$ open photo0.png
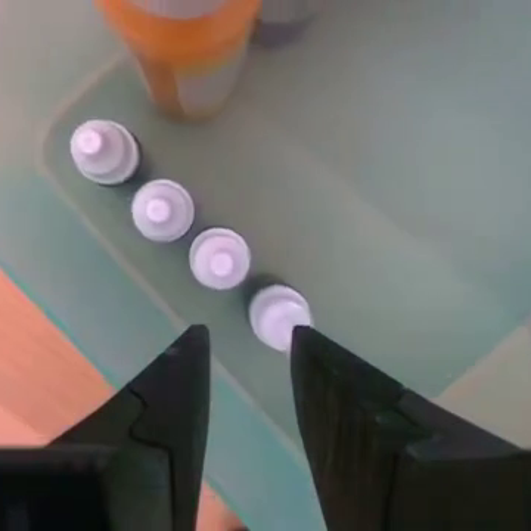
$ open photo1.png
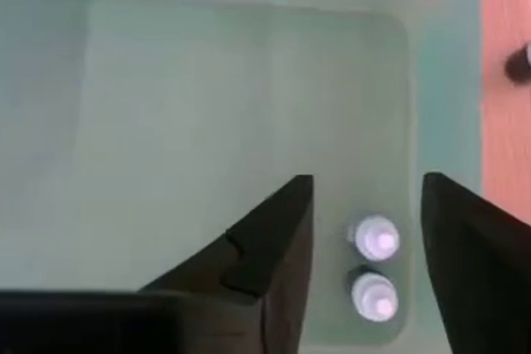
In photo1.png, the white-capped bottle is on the right.
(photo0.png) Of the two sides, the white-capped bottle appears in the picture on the left.
